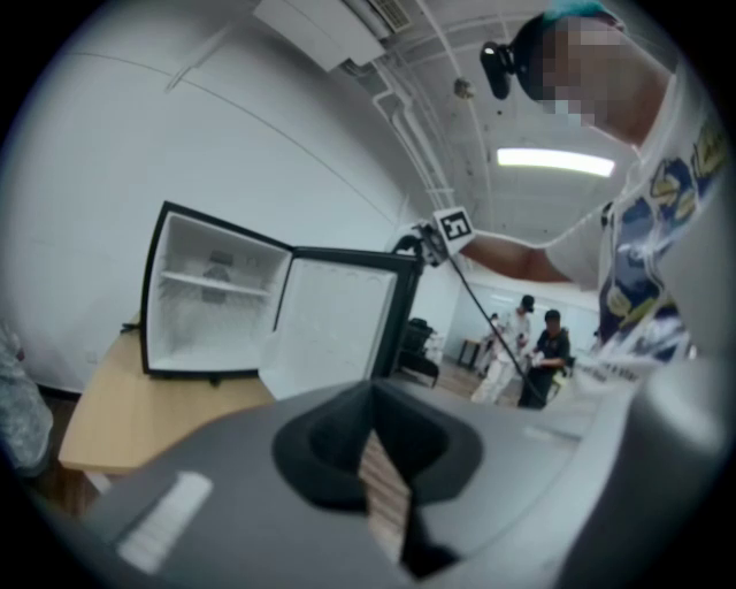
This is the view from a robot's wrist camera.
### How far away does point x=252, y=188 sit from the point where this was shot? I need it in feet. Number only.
3.0

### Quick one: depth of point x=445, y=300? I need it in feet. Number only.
14.7

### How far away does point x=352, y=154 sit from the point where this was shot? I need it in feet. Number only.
4.8

